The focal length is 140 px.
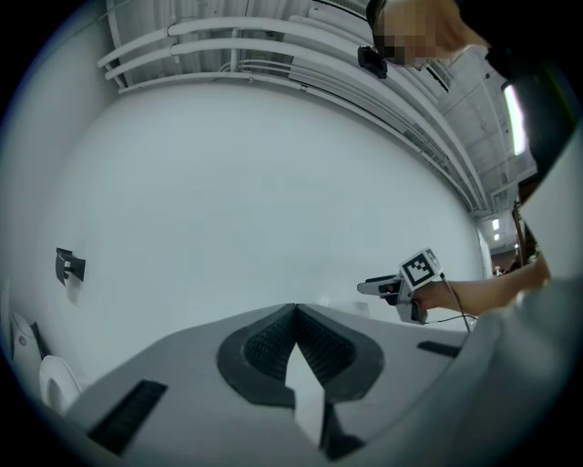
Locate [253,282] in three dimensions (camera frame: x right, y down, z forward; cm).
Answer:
(-12.6, 15.7, 41.3)

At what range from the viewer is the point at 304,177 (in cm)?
58.1

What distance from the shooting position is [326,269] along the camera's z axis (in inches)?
19.18

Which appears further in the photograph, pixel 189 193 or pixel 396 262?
pixel 396 262

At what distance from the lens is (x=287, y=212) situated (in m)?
0.51

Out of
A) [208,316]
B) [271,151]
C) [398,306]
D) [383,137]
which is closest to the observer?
[398,306]

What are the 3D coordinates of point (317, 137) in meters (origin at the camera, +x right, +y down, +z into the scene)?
(0.140, -0.556, 0.697)

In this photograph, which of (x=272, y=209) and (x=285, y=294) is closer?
(x=285, y=294)

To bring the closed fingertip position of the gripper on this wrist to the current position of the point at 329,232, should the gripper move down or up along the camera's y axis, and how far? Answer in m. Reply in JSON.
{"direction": "up", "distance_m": 0.057}

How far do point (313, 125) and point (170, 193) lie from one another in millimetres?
856

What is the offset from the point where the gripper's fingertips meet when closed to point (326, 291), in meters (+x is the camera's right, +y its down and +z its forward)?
(0.111, 0.156, 0.354)

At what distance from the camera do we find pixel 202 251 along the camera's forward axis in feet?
1.30

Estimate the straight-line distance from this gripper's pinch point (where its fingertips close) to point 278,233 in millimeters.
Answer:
378

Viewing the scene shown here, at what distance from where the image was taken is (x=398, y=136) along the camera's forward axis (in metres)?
0.92

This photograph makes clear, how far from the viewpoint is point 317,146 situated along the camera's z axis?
66.9cm

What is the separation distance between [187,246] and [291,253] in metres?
0.36

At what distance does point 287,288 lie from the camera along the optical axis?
43.4cm

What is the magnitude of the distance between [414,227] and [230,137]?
3.839ft

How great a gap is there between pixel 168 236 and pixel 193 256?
12.5 cm

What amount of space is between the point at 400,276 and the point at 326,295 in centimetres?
26.5

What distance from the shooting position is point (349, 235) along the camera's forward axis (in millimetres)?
554

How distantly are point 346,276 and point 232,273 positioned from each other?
41.1 cm

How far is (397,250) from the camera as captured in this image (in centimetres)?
61.4

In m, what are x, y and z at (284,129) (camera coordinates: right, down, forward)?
(-0.048, -0.565, 0.649)

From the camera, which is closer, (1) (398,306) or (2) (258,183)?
(1) (398,306)

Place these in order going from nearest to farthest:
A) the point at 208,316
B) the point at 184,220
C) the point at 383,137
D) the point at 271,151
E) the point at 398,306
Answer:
1. the point at 398,306
2. the point at 208,316
3. the point at 184,220
4. the point at 271,151
5. the point at 383,137

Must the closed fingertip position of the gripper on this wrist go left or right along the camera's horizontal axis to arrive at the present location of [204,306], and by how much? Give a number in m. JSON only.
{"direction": "left", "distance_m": 0.283}
